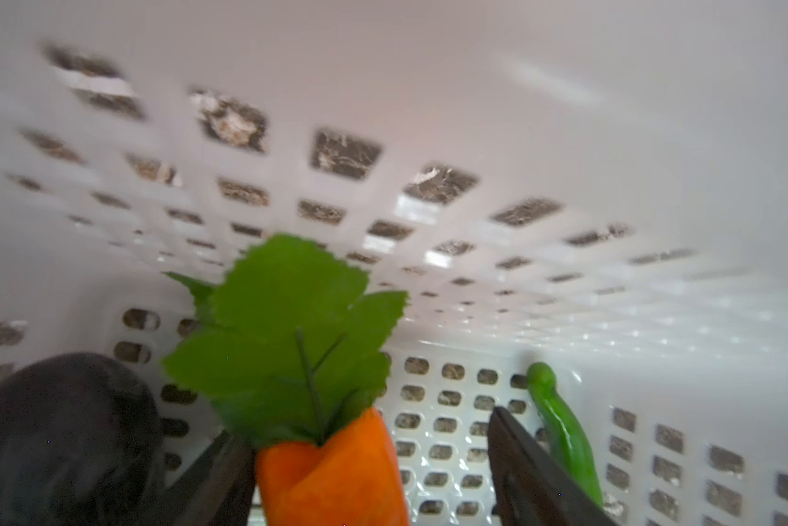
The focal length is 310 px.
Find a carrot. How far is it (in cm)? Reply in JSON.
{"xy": [301, 468], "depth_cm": 7.4}
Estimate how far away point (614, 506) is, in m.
0.123
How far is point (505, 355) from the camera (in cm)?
12.9
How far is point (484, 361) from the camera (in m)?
0.127
